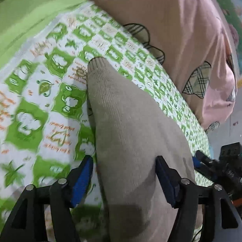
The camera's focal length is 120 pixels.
I wonder if the green-checked bedsheet at (28, 116) is further away from the camera than the surface at (215, 120). True or false? -> false
Which sits further from the lens, the surface at (86, 118) or the surface at (184, 47)? Tell me briefly. -> I'd go with the surface at (184, 47).
In this image, which is closer: the surface at (135, 186) or the surface at (174, 102)? Tell me briefly. -> the surface at (135, 186)
Please determine whether the surface at (146, 135) is closer to the camera than the surface at (193, 140). True or false? -> true
Straight-line distance, the green-checked bedsheet at (28, 116) to the surface at (86, 118)? Report lengths in centimeters. A rough figure will do. Tell me briefly. -> Straight line: 7 cm.
